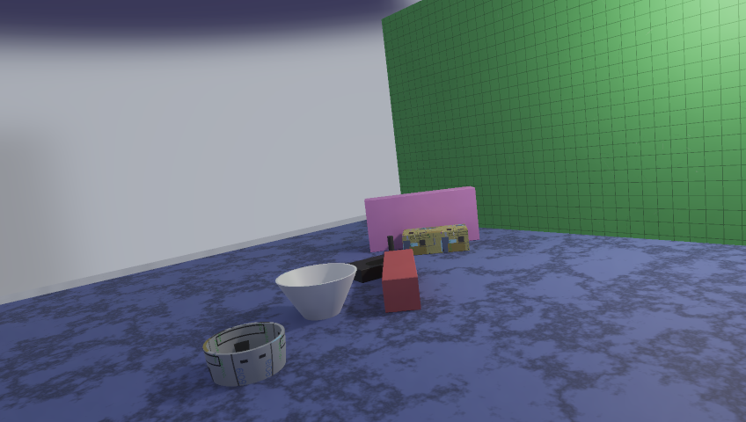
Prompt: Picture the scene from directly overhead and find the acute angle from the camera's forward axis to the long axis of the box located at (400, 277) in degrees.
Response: 3

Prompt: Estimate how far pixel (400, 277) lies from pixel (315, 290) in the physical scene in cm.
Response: 10

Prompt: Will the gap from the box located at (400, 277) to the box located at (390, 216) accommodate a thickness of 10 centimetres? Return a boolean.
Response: true

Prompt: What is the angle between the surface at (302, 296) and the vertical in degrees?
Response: 28

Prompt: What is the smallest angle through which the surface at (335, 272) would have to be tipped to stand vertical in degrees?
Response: 27

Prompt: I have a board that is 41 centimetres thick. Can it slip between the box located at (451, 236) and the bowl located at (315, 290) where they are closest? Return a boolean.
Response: false

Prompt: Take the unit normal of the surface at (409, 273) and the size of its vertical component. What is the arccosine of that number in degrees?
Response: 2

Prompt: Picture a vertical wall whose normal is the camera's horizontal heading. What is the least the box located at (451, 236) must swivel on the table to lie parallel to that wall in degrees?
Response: 7

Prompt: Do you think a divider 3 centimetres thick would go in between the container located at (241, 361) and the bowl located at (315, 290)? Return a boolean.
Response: true

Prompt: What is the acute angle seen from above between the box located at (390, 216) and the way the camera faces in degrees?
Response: 90

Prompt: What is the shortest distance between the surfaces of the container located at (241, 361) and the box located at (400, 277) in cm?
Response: 14

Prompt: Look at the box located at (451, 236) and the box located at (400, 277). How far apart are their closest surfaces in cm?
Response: 13

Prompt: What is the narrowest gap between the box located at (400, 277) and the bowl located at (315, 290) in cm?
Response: 3

